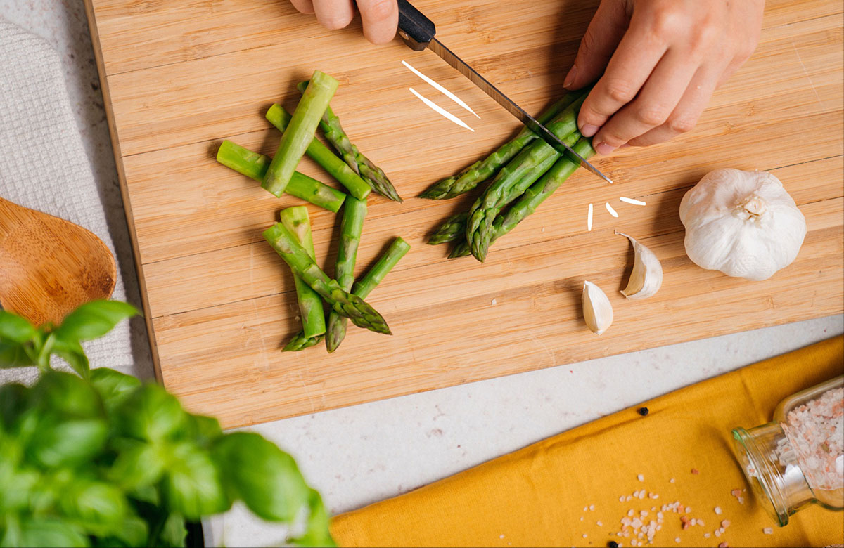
Q1. With the gripper opened to 3.5 centimeters, will the green asparagus spear at <518, 178> fit between the fingers?
Options: Yes | No
A1. Yes

Q2. Actual length of the chopped asparagus stalk at <345, 265>, please.
Options: 32 centimeters | 15 centimeters | 7 centimeters | 67 centimeters
A2. 7 centimeters

Q3. Now find how far the chopped asparagus stalk at <345, 265> is from the garlic clove at <643, 272>.
Options: 4 centimeters | 14 centimeters | 7 centimeters | 26 centimeters
A3. 14 centimeters

